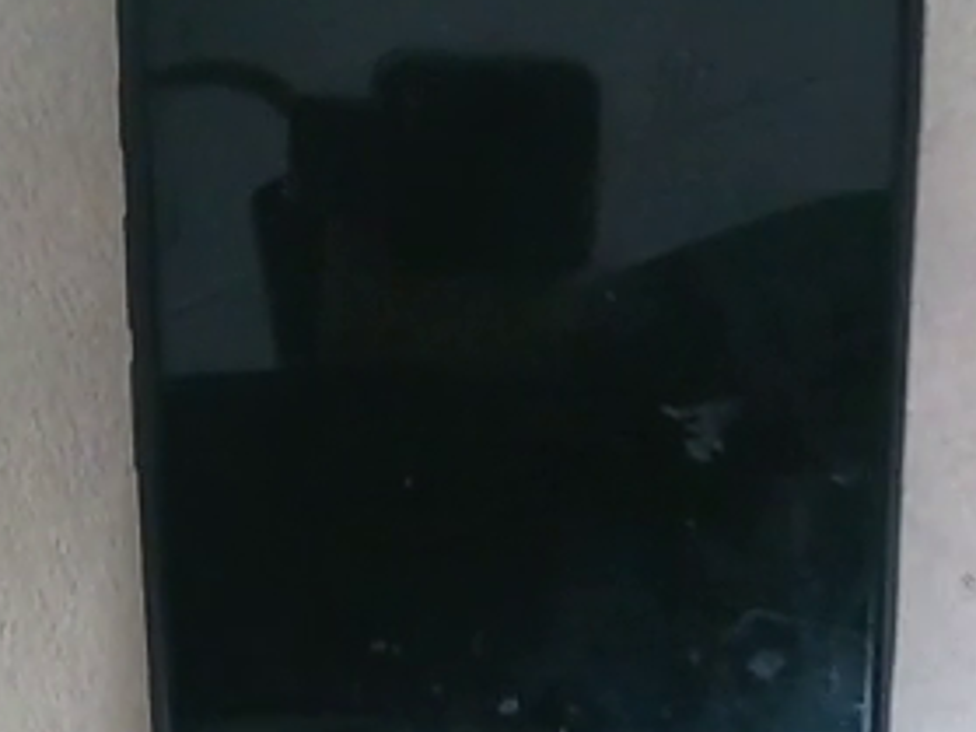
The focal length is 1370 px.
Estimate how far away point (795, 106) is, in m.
0.135
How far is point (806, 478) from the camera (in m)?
0.138
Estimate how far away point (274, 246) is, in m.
0.130
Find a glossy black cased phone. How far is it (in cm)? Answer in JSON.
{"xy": [529, 446], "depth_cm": 13.5}
